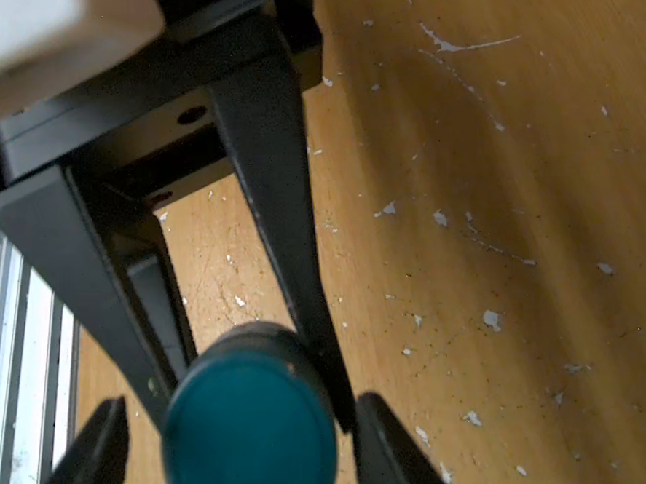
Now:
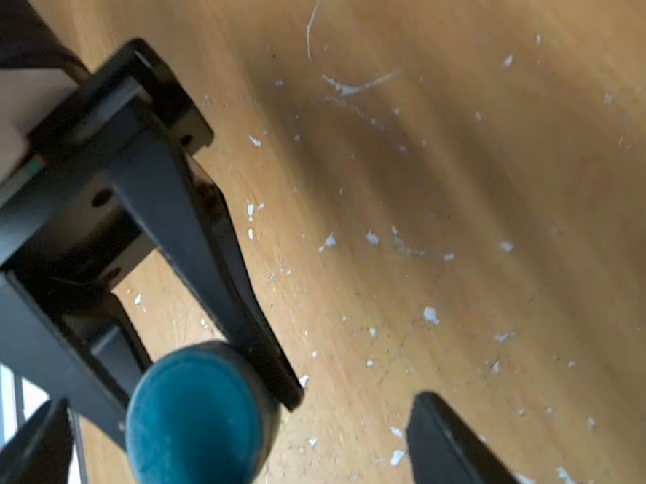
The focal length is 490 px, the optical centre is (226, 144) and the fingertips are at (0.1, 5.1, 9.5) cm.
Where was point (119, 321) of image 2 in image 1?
[159, 251]
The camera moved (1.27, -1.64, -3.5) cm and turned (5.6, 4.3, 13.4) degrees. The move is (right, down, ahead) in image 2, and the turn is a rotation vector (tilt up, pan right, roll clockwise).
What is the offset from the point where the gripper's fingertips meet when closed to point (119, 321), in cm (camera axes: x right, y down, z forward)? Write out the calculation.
Match in image 1: (159, 251)
Lens distortion: small, but non-square pixels can throw off triangulation
Depth ≈ 17.1 cm
Right of the camera ≈ -3.7 cm
Down from the camera ≈ 5.8 cm
Offset = (right, down, depth) − fingertips = (-3.7, 5.8, 17.1) − (0.1, 5.1, 9.5) = (-3.8, 0.7, 7.6) cm
Is that point where the fingertips would close? no
